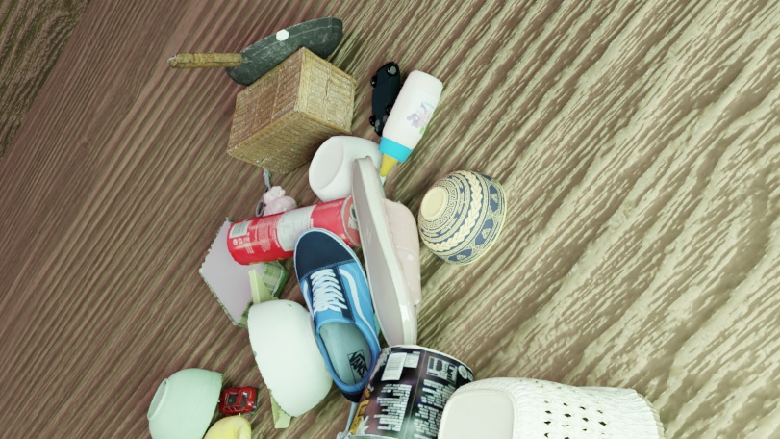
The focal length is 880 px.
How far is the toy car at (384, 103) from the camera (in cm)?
124.5
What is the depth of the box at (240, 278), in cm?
141.5
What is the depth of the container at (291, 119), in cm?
137.9
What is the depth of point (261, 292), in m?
1.199
